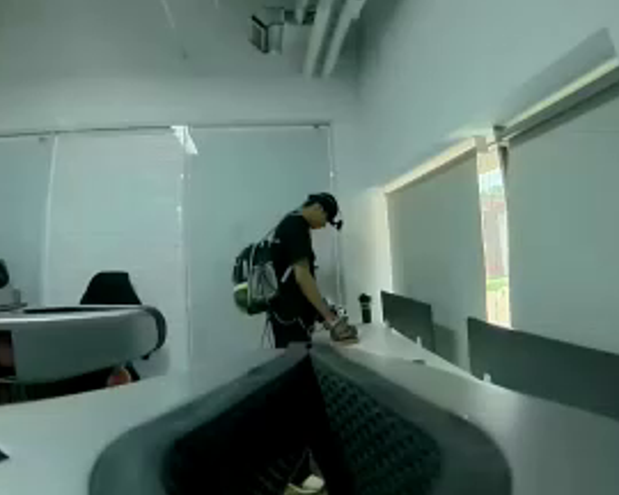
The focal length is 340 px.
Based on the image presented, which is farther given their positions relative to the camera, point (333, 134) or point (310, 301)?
point (333, 134)

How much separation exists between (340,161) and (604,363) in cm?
207.6

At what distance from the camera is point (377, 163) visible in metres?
2.32

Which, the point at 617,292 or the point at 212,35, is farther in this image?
the point at 212,35

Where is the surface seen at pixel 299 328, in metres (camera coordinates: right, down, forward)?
(-0.050, 0.399, 1.712)

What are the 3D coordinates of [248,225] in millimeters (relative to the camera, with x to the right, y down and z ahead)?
(-426, -147, 2415)

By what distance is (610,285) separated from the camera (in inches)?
29.83

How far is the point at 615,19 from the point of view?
0.52 meters

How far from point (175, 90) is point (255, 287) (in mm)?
1767

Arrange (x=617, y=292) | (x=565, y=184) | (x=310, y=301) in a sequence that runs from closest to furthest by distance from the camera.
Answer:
(x=617, y=292)
(x=565, y=184)
(x=310, y=301)

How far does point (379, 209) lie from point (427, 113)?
1.01 metres

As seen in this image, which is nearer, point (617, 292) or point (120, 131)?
point (617, 292)

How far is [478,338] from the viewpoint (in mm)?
1211

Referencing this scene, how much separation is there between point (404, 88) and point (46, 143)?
8.960 ft

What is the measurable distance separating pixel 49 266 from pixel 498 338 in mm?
2820

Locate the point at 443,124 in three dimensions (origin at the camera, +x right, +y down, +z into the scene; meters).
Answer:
(0.594, -0.522, 1.396)

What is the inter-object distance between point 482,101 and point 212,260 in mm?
1922

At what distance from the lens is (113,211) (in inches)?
92.20

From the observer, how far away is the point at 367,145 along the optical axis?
8.125ft

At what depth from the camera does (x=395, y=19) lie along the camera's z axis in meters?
1.71

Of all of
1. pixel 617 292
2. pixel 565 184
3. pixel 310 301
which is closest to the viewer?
pixel 617 292

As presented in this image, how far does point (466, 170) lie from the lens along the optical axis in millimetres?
1430

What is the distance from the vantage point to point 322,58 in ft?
7.80
